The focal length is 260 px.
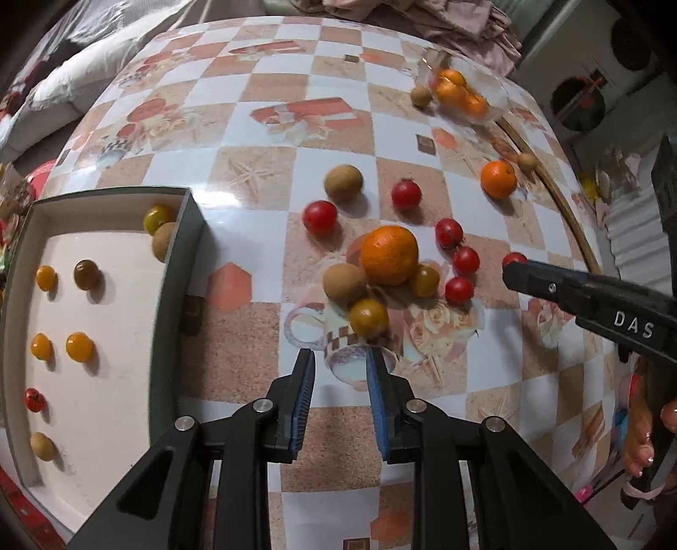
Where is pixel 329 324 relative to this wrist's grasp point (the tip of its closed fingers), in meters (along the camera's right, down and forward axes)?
(-0.007, -0.013, 0.030)

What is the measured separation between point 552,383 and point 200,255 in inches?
12.75

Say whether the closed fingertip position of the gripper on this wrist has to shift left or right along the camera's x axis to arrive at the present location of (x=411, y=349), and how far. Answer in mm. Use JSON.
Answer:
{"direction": "right", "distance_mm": 47}

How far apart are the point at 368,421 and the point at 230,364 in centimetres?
9.2

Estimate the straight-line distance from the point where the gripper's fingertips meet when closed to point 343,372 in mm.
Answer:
29

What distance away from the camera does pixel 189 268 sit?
14.8cm

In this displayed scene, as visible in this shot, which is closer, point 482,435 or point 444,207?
point 482,435

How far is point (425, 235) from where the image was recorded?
0.617ft

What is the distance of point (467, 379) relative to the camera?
0.167 meters

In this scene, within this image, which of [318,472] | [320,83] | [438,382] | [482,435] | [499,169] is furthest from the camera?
[320,83]

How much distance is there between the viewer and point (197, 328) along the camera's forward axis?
0.473 feet

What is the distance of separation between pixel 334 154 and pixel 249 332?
0.494 ft

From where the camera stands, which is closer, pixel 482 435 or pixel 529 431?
pixel 482 435

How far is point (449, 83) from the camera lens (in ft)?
0.687

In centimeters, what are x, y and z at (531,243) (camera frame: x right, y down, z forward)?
(19.5, -4.6, 21.4)

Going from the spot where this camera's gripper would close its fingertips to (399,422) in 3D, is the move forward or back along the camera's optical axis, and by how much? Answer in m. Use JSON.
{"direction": "back", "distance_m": 0.057}

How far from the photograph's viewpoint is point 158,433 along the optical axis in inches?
3.89

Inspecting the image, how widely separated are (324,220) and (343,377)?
0.098m

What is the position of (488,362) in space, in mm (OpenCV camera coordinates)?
(114, 57, 174)

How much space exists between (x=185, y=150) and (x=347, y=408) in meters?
0.235

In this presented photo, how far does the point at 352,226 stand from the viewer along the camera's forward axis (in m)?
0.179

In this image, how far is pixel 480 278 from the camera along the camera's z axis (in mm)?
189

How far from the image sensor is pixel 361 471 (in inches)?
5.50

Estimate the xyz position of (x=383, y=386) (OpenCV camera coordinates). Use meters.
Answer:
(0.016, 0.036, 0.090)

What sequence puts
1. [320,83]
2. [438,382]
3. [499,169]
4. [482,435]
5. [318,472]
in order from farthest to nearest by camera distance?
[320,83]
[499,169]
[438,382]
[318,472]
[482,435]

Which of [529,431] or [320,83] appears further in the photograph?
[320,83]

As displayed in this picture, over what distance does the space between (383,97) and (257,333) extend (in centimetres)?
26.4
